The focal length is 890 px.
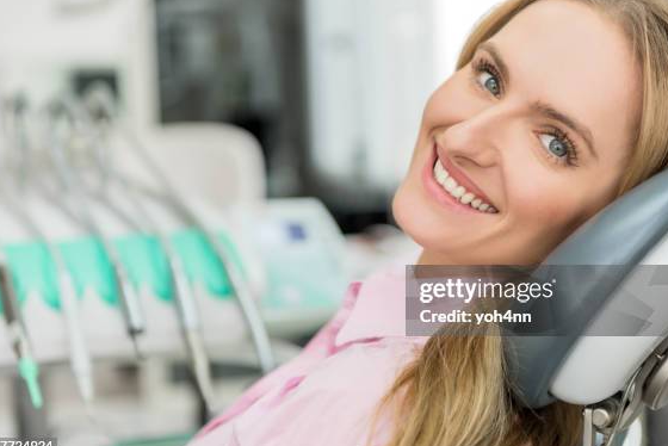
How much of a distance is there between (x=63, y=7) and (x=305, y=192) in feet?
4.40

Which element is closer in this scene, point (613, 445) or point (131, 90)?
point (613, 445)

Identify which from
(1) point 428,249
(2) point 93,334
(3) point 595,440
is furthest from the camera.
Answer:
(2) point 93,334

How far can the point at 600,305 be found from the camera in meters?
0.51

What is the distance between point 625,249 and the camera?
0.50m

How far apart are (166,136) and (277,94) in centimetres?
107

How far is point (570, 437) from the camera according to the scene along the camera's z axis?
63cm

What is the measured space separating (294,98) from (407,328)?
2064 mm

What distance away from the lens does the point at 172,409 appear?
6.51 feet

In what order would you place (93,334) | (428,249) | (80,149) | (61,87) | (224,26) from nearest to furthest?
(428,249) < (93,334) < (80,149) < (61,87) < (224,26)

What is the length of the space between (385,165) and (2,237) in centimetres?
176

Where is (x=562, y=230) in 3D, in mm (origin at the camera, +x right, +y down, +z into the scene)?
(154, 5, 595)

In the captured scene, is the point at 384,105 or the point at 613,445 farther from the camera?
the point at 384,105

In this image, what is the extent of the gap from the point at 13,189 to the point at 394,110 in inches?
65.0

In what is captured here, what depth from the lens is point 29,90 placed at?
1.88 m

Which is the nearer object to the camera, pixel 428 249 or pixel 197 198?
pixel 428 249

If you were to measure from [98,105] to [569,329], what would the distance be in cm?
89

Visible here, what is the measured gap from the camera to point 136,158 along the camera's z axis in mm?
1461

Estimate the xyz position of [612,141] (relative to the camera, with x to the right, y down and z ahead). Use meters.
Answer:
(0.18, -0.05, 0.57)

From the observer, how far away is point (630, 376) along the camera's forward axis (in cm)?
53

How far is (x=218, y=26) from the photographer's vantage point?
8.34ft

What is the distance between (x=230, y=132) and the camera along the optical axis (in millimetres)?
1585

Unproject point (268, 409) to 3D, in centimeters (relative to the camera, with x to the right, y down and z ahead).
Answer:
(-5, 13, 63)
